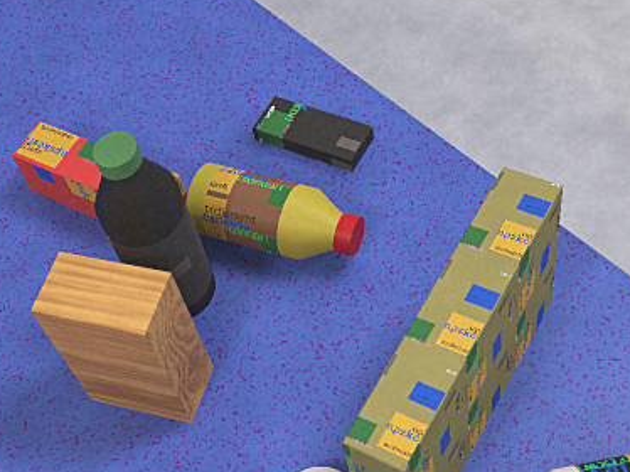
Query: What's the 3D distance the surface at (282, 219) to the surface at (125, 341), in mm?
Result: 171
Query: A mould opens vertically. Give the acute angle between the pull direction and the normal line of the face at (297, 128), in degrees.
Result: 0
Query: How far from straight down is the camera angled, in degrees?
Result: 36
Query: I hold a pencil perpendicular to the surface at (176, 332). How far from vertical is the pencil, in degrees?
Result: 90
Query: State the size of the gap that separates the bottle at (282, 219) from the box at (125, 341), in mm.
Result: 95
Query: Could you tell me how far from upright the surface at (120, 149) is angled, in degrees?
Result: 90
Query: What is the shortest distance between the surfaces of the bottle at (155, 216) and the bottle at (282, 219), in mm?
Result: 11
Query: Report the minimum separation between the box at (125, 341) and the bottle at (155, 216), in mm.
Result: 29
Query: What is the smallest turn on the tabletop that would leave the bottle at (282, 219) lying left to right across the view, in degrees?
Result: 22
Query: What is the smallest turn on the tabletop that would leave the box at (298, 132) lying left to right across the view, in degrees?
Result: 29
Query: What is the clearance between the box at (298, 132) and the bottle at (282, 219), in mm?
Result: 48
